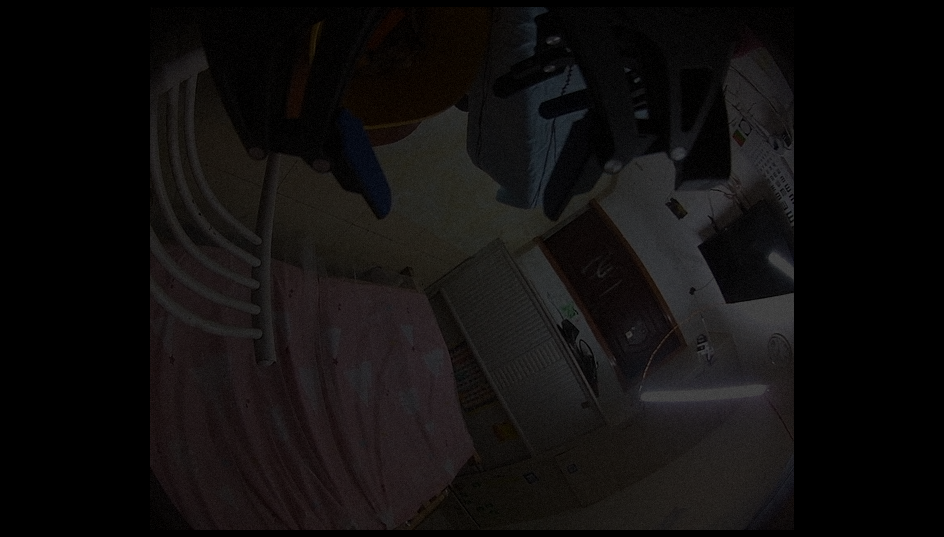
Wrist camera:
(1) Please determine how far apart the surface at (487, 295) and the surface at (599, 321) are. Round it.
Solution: My estimate is 1.3 metres.
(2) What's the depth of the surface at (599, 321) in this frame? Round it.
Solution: Looks like 2.5 metres.
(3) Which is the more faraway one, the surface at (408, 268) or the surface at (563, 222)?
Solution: The surface at (563, 222), by depth.
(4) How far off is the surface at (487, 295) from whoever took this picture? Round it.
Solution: 2.3 metres or so.
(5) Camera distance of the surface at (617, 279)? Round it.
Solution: I'd estimate 2.4 metres.
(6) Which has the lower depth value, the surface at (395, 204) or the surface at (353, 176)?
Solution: The nearer one is the surface at (353, 176).
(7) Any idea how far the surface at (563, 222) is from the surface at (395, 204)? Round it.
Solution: Just about 2.1 metres.
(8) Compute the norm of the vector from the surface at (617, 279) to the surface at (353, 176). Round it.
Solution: Straight line: 2.9 metres.
